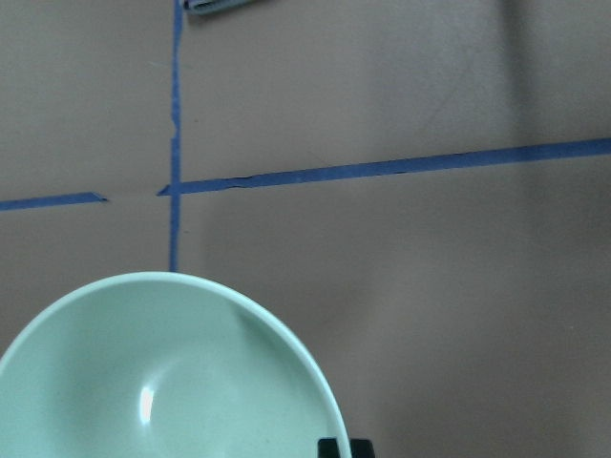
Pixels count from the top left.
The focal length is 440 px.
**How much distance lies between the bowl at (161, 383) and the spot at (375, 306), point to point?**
They're about 16.5cm apart.

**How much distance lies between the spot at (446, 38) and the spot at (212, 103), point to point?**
They're about 19.2cm apart.

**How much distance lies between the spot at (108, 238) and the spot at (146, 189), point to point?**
They're about 5.8cm apart.

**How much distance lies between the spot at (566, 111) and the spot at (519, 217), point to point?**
They're about 7.4cm apart.

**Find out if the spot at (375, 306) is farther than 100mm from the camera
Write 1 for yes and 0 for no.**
1

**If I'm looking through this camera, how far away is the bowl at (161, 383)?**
About 19.3cm.

